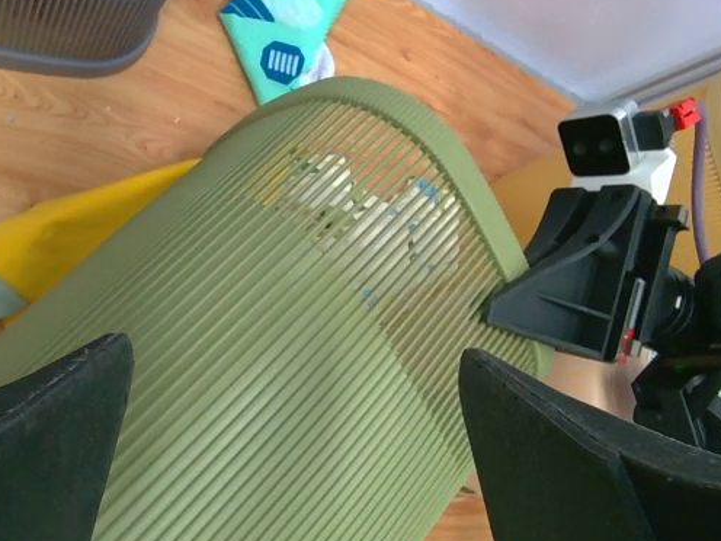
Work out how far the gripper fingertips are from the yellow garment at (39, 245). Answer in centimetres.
Approximately 33.1 centimeters.
